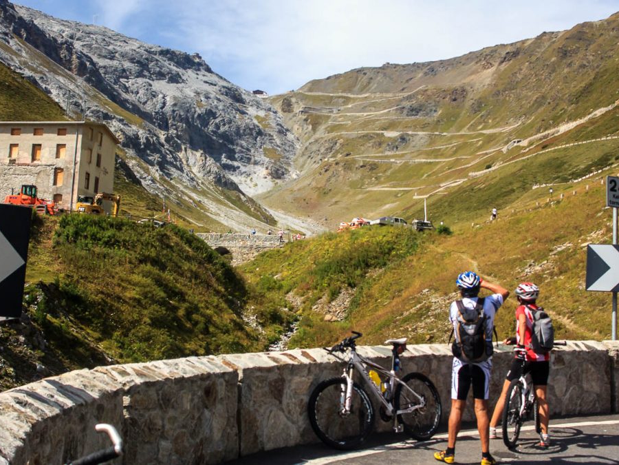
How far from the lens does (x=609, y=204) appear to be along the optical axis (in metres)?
13.0

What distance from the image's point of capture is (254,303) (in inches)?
1495

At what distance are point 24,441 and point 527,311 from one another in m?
7.13

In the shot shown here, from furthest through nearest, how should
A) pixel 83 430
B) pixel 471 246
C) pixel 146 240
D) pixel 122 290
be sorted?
pixel 471 246 → pixel 146 240 → pixel 122 290 → pixel 83 430

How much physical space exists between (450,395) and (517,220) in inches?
1482

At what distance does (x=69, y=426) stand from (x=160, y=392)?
1.49 metres

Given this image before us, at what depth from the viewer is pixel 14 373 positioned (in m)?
16.6

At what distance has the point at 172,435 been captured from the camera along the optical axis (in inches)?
255

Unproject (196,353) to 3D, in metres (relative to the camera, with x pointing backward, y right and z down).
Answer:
(-25.40, -4.70, 5.03)

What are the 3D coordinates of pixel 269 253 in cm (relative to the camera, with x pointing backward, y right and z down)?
(-6252, -404, 218)

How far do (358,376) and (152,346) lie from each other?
16.7 metres

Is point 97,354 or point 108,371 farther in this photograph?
point 97,354

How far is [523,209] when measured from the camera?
177 feet

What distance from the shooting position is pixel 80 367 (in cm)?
1864

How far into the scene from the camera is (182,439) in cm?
659

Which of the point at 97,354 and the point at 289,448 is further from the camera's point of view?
the point at 97,354

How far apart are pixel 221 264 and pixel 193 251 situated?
2.08 meters

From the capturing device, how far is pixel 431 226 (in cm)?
5661

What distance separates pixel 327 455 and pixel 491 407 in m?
3.71

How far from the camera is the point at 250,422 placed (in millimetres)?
7546

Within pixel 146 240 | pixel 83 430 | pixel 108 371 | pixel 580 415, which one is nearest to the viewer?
pixel 83 430

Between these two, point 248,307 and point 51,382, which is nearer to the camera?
point 51,382

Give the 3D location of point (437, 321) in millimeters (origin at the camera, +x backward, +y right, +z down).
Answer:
(-31008, 6410, 4443)
